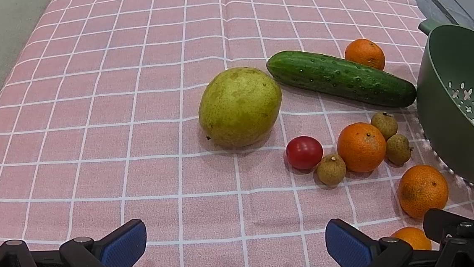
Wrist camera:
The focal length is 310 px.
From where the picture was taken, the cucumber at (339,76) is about twenty-eight centimetres away.
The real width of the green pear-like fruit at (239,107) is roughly six centimetres.
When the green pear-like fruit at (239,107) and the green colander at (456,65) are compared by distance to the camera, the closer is the green pear-like fruit.
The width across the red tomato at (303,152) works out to three centimetres.
